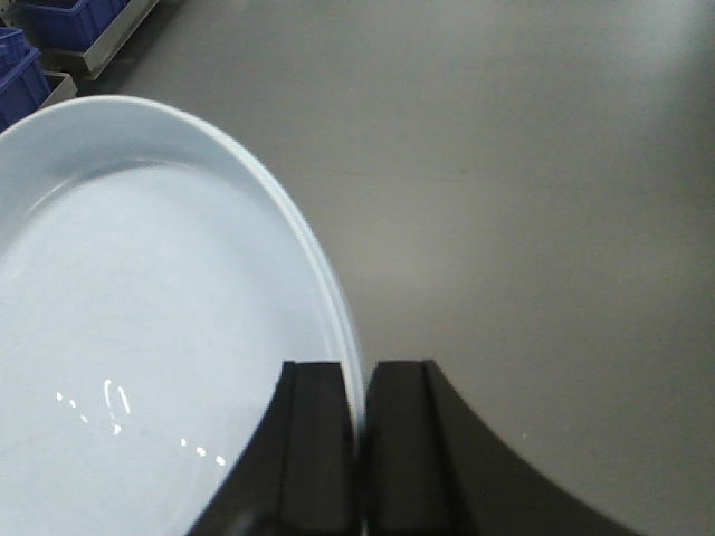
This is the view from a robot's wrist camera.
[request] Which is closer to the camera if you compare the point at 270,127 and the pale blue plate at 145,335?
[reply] pale blue plate at 145,335
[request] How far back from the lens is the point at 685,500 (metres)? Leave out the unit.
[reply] 1.01
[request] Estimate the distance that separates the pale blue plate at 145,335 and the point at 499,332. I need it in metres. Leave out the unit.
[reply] 1.23
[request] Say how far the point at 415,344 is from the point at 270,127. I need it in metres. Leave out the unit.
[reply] 0.62
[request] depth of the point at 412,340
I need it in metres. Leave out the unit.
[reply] 1.35
